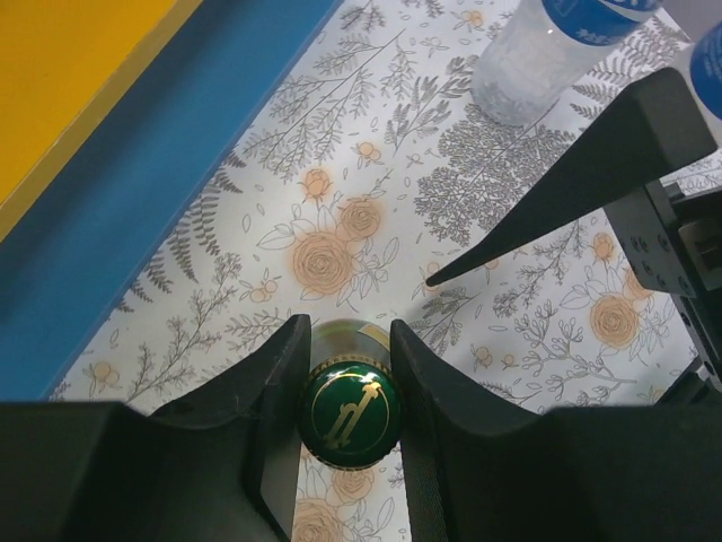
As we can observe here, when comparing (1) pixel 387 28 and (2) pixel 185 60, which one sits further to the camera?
(1) pixel 387 28

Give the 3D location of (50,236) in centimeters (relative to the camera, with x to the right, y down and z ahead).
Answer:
(-18.5, -2.4, 26.8)

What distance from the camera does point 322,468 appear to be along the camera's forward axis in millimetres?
279

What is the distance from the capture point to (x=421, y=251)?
1.025 ft

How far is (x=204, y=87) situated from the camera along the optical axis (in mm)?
296

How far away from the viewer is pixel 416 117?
32.7cm

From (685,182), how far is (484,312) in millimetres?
206

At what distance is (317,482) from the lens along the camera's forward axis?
93mm

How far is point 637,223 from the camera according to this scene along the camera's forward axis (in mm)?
153

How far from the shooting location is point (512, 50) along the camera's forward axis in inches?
11.11

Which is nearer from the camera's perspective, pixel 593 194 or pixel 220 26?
pixel 593 194

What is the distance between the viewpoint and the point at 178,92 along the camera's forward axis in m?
0.292

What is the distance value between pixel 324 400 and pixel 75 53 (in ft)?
0.492

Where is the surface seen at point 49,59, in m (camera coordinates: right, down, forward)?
(-0.106, -0.075, 0.153)

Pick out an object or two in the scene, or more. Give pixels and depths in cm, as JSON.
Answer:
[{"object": "gold-printed green cap", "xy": [351, 408], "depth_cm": 10.4}, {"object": "blue side panel", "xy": [148, 192], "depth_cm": 28.1}]

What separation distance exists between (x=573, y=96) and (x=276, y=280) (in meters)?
0.275

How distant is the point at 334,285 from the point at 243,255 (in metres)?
0.064

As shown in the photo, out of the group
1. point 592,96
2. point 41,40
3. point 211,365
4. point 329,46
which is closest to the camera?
point 41,40
